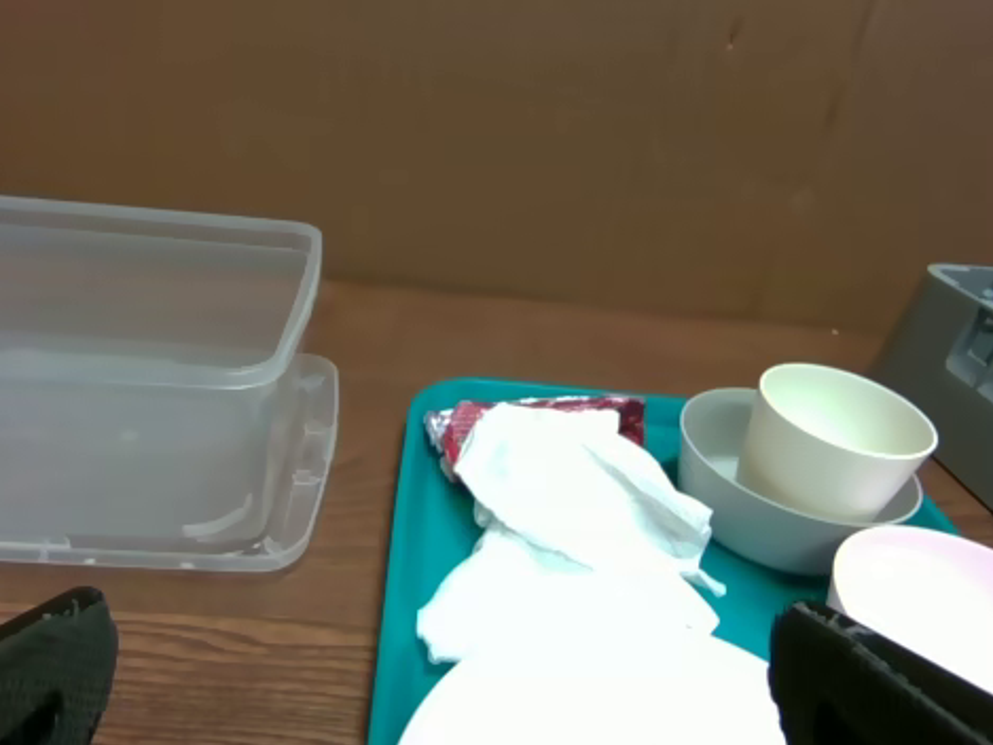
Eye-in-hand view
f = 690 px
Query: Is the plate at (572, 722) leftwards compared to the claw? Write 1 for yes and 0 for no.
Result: 0
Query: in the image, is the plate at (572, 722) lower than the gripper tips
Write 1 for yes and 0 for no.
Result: 1
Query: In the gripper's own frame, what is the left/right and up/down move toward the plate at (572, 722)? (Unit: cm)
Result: right by 4.8 centimetres / down by 15.6 centimetres
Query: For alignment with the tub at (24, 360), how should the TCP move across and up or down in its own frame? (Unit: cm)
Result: left by 15.7 centimetres / down by 3.2 centimetres
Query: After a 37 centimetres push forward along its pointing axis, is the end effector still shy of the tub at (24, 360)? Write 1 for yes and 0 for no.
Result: 0
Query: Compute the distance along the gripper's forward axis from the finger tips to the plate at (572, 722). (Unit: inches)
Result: approx. 4.1 inches
